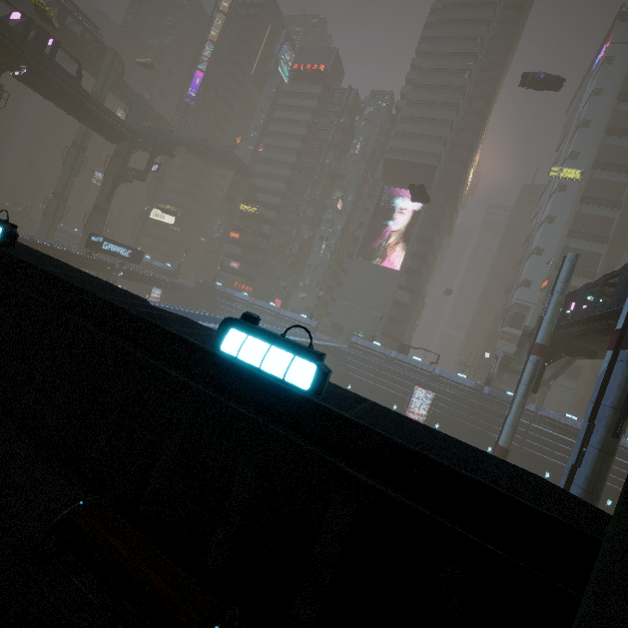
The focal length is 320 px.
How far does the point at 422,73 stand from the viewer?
2198 inches

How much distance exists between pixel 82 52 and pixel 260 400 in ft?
244

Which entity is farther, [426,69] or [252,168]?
[252,168]

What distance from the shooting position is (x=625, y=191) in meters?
50.5

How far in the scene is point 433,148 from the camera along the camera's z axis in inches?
2093

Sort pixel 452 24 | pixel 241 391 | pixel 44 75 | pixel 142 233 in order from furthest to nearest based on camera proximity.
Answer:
pixel 142 233
pixel 452 24
pixel 44 75
pixel 241 391

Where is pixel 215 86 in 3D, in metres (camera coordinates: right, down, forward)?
(-24.33, -55.94, 78.51)

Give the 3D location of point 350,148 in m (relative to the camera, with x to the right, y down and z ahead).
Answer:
(7.32, -32.99, 63.51)

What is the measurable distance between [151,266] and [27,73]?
104ft

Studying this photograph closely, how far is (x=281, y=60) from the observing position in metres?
78.7

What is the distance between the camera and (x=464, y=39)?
54037 millimetres

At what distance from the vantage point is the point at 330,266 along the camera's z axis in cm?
6169

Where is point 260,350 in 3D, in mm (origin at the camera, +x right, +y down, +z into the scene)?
(-547, 374, 3235)

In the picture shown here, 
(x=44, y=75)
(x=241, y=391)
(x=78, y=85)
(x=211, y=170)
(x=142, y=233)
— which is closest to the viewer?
(x=241, y=391)

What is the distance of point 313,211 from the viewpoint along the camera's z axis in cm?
6466

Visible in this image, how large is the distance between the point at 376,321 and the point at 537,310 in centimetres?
2614

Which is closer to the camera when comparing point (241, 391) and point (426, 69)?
point (241, 391)

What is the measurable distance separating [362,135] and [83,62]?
4971 cm

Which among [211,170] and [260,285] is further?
[211,170]

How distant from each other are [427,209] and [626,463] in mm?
44689

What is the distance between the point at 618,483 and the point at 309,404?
47.2 meters

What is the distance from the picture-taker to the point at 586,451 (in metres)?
13.9

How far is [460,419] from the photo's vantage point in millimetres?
39414
